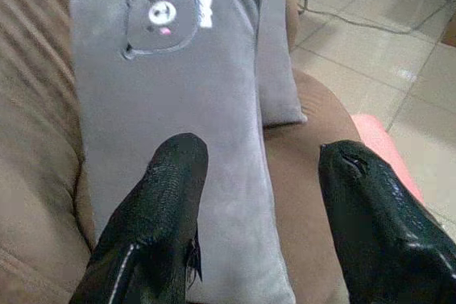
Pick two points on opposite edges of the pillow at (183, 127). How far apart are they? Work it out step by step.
Physical size ≈ 19.2 cm
Edges: (83, 139), (260, 119)
Size in pixels = √((260 − 83)² + (139 − 119)²) = 178 px
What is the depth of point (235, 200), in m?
0.345
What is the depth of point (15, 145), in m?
0.410
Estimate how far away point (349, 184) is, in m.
0.078
